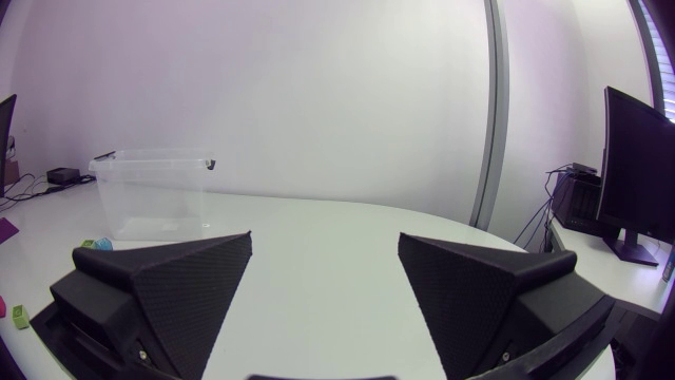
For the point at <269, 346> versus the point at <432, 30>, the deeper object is the point at <432, 30>.
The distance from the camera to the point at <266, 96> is 73 cm.
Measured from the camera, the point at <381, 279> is 39 cm away.
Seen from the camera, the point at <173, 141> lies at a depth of 74 cm.
